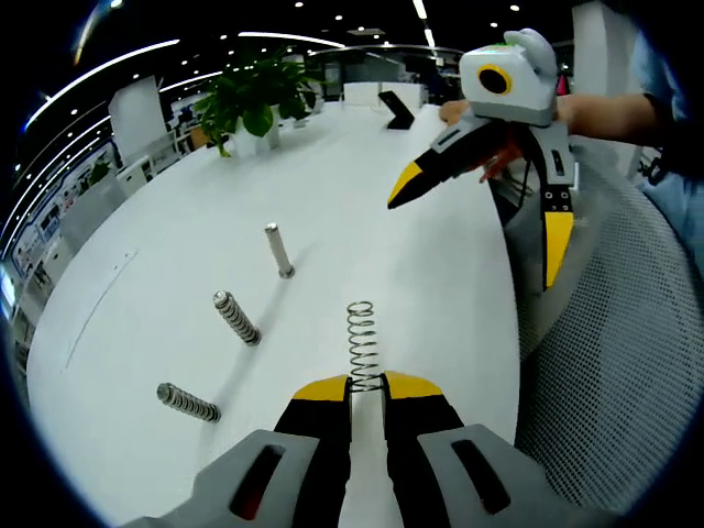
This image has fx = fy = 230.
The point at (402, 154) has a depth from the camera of 46.6 centimeters.
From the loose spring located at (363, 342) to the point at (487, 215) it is 25.3 centimeters.
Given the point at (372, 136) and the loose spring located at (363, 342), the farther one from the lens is the point at (372, 136).
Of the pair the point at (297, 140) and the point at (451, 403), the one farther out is the point at (297, 140).
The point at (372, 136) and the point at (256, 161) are 31.9 centimeters apart.
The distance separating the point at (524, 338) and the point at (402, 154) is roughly 43.2 centimeters.
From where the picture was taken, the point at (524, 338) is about 18.3 centimeters away.
